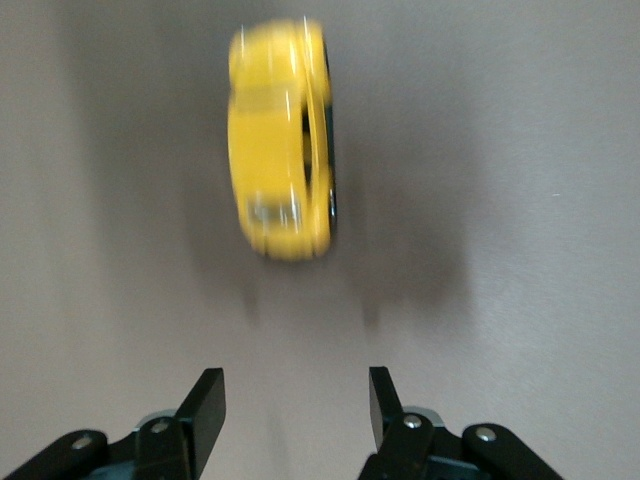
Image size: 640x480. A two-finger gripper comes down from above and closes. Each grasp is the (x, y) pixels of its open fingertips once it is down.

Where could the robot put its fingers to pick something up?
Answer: [[211, 150], [388, 158]]

